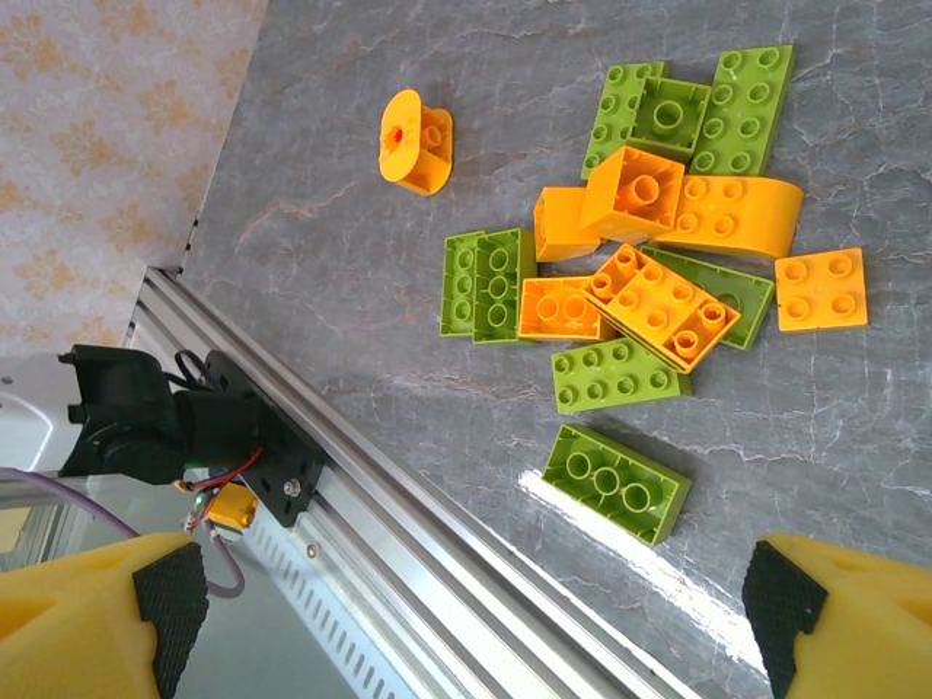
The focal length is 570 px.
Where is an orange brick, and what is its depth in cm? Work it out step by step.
Pixel: (820, 287)
Opposite edges: (818, 254), (824, 328)
Size in the image = √((824 - 818)² + (328 - 254)²) = 74 px
Actual size ≈ 3.1 cm
Distance = focal length × actual size / size in the image = 570 × 3.1 / 74 = 23.9 cm
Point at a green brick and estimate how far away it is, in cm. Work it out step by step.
Pixel: (616, 481)
Opposite edges: (551, 453), (676, 515)
Size in the image = √((676 - 551)² + (515 - 453)²) = 140 px
Actual size ≈ 6.6 cm
Distance = focal length × actual size / size in the image = 570 × 6.6 / 140 = 26.9 cm
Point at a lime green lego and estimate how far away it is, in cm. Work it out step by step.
Pixel: (622, 88)
Opposite edges: (584, 161), (641, 63)
Size in the image = √((641 - 584)² + (161 - 63)²) = 113 px
Actual size ≈ 5.7 cm
Distance = focal length × actual size / size in the image = 570 × 5.7 / 113 = 28.8 cm
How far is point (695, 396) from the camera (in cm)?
26.9
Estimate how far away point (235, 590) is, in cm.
47.4
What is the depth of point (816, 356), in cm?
24.0
